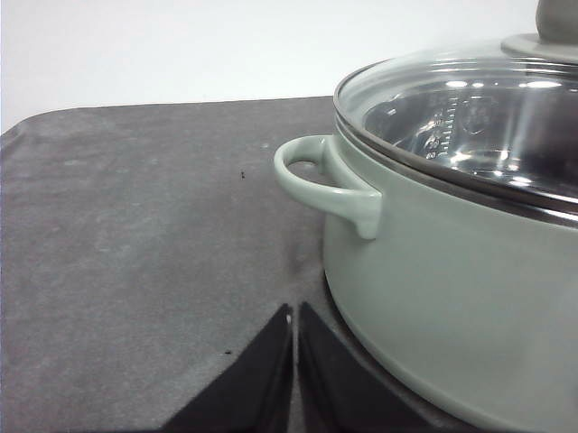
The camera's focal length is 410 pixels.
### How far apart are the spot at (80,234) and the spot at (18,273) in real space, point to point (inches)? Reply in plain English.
As the crow flies, the spot at (80,234) to the spot at (18,273) is 2.4 in.

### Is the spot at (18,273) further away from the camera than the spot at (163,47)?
no

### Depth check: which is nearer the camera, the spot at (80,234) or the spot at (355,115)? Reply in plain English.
Depth-wise, of the spot at (80,234) and the spot at (355,115), the nearer is the spot at (355,115).

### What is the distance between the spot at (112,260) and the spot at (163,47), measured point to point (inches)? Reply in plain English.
The spot at (163,47) lies at a distance from the spot at (112,260) of about 17.5 in.

